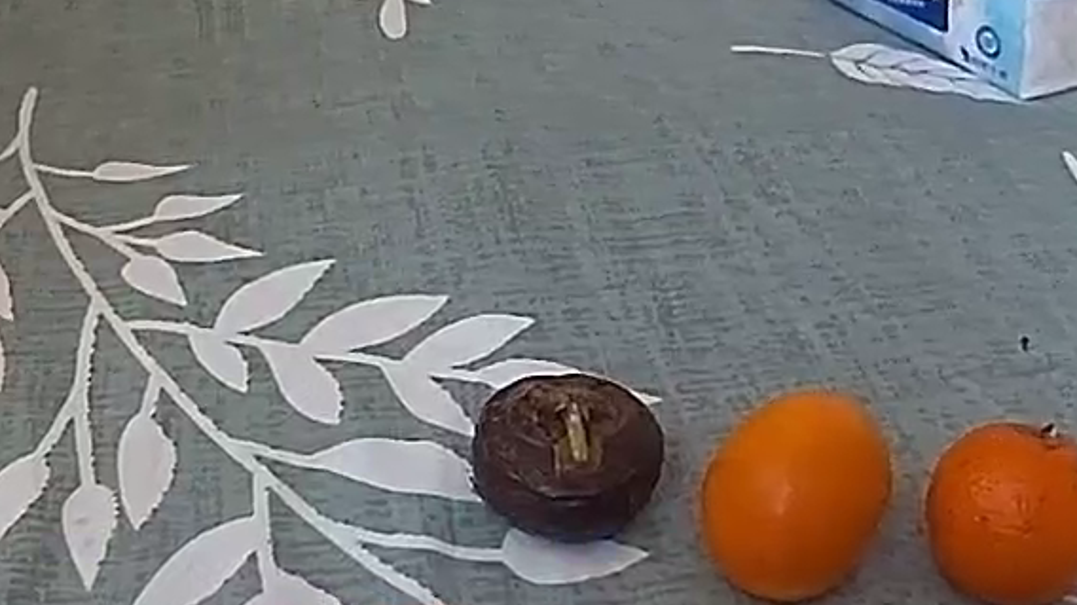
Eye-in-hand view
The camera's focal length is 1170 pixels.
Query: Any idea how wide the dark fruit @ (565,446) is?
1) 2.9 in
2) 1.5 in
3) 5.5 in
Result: 2
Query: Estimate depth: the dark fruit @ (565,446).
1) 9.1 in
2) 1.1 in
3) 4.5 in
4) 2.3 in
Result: 1
